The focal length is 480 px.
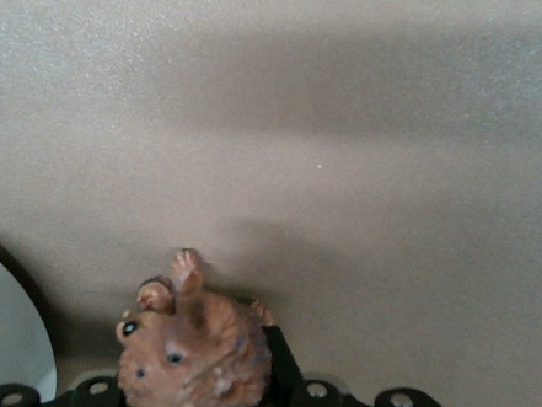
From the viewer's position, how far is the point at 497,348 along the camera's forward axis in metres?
0.169

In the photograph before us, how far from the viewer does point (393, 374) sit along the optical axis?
172mm

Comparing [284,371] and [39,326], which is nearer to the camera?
[284,371]

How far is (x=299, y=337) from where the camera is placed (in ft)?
0.551

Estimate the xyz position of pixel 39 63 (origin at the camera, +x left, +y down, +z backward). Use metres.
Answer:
(0.071, -0.043, -0.142)

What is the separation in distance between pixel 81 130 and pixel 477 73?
12.2 centimetres

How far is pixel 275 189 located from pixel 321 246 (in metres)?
0.024

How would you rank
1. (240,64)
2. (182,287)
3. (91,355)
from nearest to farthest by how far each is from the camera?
(182,287) → (240,64) → (91,355)

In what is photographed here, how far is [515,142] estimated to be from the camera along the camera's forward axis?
0.149 m

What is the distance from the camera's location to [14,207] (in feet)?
0.507

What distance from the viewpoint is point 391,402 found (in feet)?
0.371

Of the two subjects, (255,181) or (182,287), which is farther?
(255,181)

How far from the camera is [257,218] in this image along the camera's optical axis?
156 millimetres

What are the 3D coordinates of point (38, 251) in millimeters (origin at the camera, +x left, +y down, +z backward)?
(80, 16, -159)

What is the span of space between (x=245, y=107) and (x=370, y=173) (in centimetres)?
4.4

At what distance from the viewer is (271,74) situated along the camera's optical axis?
0.143 metres

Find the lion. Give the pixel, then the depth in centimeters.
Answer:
[191,363], 9.9 centimeters

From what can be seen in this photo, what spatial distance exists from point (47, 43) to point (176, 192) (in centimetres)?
6.0
